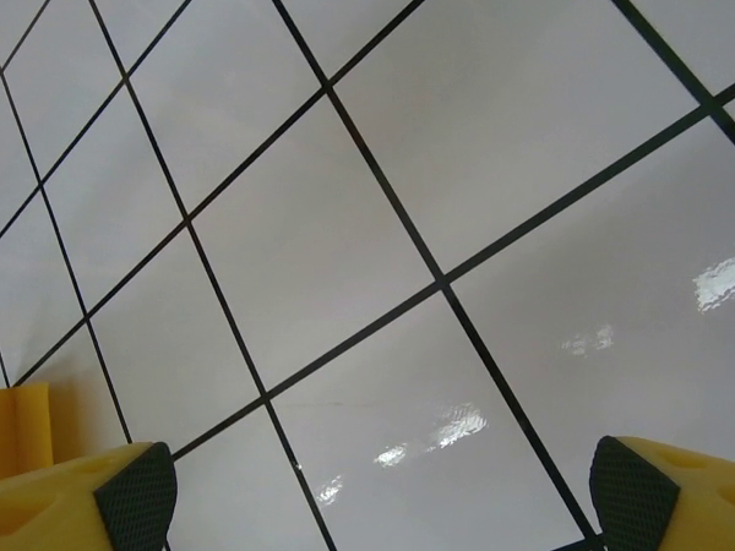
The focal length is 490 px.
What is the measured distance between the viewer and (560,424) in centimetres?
16.1

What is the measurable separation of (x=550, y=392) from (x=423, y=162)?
0.097 m

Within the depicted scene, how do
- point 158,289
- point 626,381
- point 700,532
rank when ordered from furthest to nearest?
1. point 158,289
2. point 626,381
3. point 700,532

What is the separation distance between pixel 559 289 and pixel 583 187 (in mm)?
35

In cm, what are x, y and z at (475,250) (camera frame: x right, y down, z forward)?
(4.0, -0.9, 17.7)

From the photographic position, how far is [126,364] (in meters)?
0.268

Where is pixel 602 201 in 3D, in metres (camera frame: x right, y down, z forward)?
(0.077, -0.024, 0.158)

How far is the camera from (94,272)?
285 millimetres

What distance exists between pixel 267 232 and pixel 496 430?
13.0 cm

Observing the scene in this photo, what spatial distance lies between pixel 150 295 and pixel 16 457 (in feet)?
0.499

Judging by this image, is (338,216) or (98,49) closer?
(338,216)

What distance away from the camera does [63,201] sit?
30.3 cm

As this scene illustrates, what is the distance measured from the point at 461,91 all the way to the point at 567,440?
0.428ft

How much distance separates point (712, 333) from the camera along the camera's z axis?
0.464 ft

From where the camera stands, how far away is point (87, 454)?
282 mm

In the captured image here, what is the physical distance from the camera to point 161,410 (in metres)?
0.253

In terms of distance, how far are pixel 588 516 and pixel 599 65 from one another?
14.9cm

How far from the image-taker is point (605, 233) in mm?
157

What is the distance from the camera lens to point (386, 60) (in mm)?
198

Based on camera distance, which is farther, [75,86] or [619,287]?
[75,86]

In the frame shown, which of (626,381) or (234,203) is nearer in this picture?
(626,381)

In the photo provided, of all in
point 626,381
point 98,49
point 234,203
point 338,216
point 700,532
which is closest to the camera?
point 700,532

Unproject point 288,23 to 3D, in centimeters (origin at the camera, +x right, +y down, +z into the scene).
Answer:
(-3.6, -11.5, 22.3)
